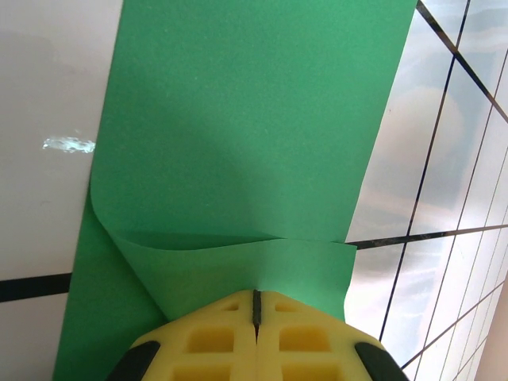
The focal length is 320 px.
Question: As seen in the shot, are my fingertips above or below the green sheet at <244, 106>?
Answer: The fingertips appear below the green sheet at <244, 106> in the shot.

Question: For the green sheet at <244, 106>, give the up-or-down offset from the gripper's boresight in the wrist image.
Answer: It's 2.2 inches up.

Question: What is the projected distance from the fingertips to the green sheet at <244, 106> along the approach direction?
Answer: Looks like 0.4 inches.

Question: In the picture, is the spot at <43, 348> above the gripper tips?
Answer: No.

